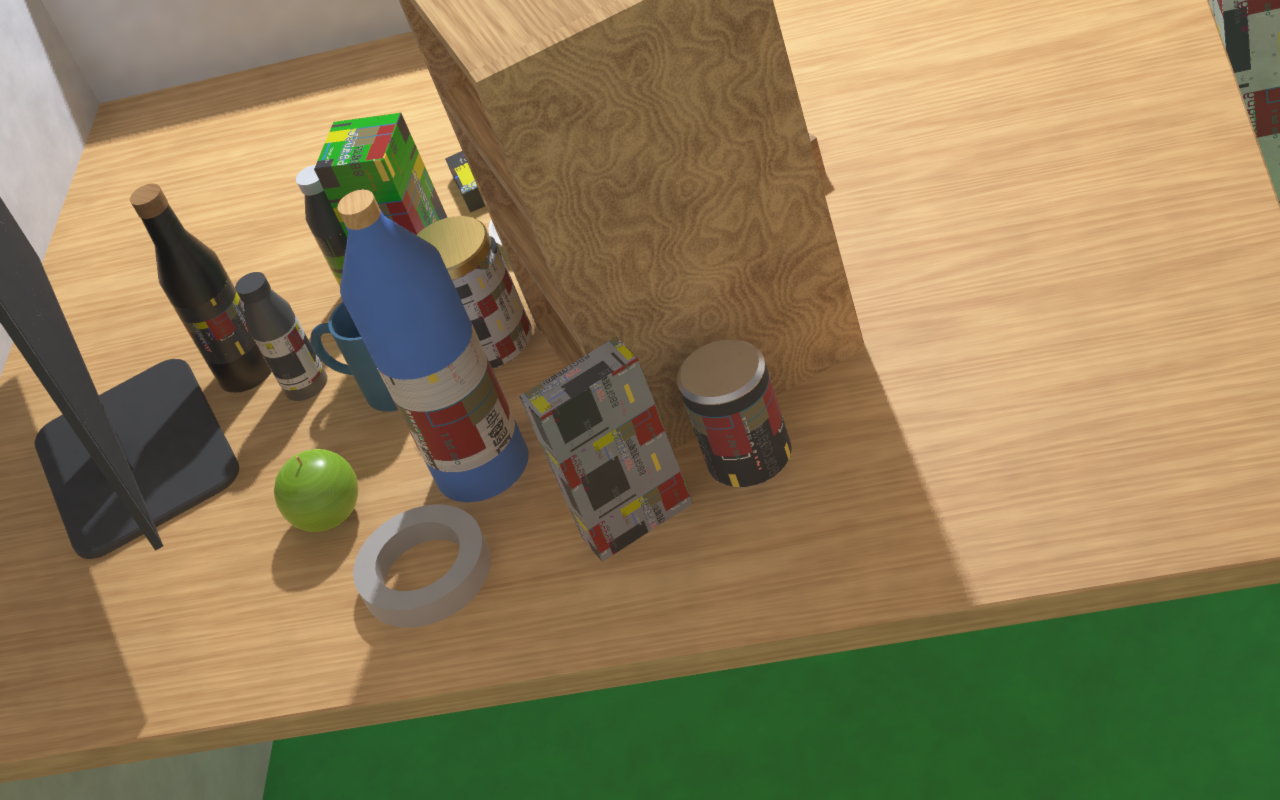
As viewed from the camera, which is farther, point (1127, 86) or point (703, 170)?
point (1127, 86)

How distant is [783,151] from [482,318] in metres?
0.369

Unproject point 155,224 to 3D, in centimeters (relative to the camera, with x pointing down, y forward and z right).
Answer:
(-16.1, 178.2, -44.5)

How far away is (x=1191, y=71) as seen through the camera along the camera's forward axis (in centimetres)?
186.0

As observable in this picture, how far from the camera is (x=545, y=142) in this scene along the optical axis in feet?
4.773

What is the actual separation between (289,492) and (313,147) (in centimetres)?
61.5

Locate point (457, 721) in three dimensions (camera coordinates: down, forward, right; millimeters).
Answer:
(411, 2479, -233)

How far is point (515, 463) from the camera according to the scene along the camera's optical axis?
170.8 centimetres

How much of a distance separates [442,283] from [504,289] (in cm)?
21.5

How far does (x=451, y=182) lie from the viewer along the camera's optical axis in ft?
6.771

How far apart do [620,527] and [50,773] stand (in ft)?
1.751

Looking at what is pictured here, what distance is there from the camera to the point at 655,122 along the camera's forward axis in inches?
58.44

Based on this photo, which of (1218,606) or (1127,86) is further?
(1218,606)

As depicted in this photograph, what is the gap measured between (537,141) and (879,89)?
2.052 ft

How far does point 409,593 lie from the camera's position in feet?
5.314

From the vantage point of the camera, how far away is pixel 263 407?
1.883 m

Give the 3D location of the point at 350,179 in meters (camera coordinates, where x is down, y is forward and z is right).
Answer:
(-0.203, 1.789, -0.267)

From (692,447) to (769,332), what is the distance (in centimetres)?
12.2

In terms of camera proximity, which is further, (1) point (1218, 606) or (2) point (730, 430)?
(1) point (1218, 606)

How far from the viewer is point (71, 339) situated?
1842 mm

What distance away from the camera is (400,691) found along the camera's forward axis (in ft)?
5.178

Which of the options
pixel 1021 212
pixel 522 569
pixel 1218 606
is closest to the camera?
pixel 522 569

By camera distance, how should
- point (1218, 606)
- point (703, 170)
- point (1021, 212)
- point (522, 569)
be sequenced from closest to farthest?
1. point (703, 170)
2. point (522, 569)
3. point (1021, 212)
4. point (1218, 606)
